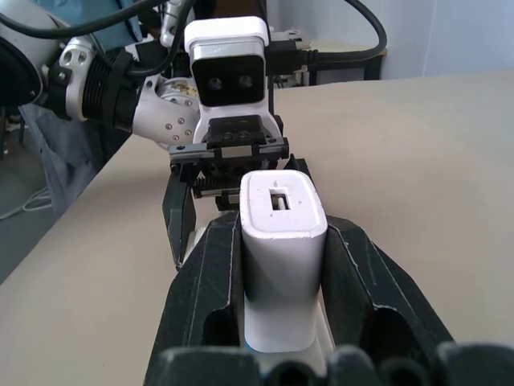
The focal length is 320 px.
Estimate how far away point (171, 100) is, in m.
0.26
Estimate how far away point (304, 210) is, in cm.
8.6
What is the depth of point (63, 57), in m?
0.24
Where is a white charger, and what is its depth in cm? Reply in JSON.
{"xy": [283, 215], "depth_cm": 8.4}
